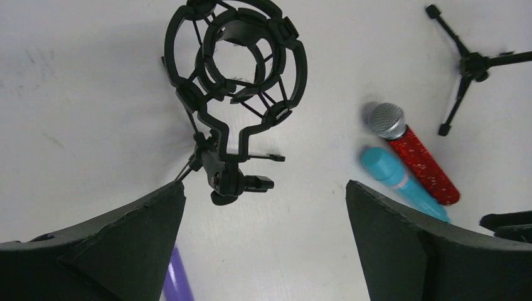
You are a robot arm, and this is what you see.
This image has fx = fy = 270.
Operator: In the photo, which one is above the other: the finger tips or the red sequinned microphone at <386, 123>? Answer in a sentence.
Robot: In the photo, the red sequinned microphone at <386, 123> is above the finger tips.
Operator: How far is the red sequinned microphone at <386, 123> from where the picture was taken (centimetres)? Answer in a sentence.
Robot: In camera coordinates, the red sequinned microphone at <386, 123> has a depth of 38.7 centimeters.
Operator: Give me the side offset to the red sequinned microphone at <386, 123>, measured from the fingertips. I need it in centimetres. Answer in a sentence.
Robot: Relative to the jaws, the side-to-side position of the red sequinned microphone at <386, 123> is 16.7 centimeters right.
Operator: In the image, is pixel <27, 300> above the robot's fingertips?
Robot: No.
